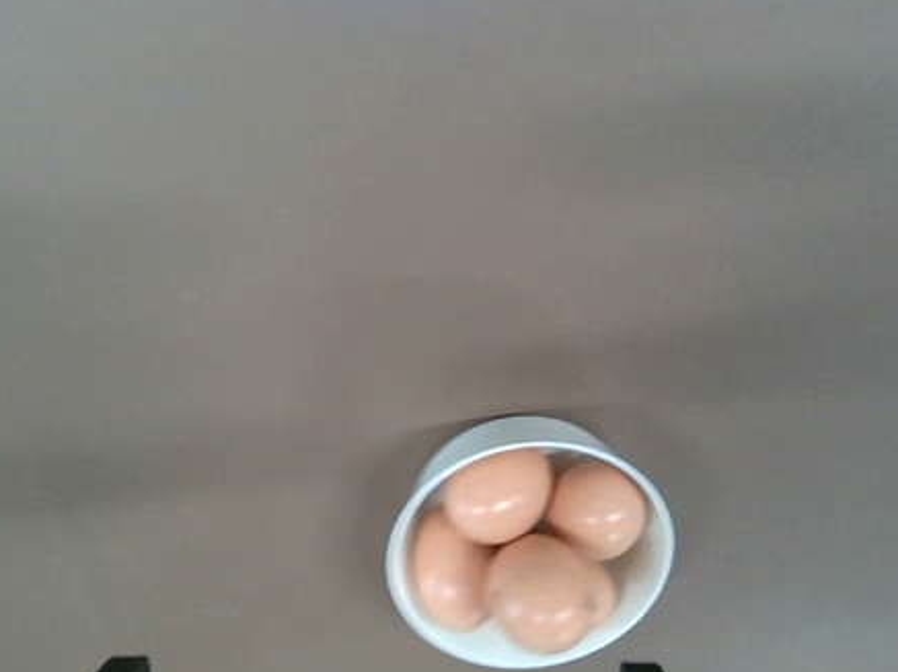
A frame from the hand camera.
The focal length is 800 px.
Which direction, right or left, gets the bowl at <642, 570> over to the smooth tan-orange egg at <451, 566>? left
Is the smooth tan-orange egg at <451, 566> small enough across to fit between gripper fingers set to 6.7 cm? yes
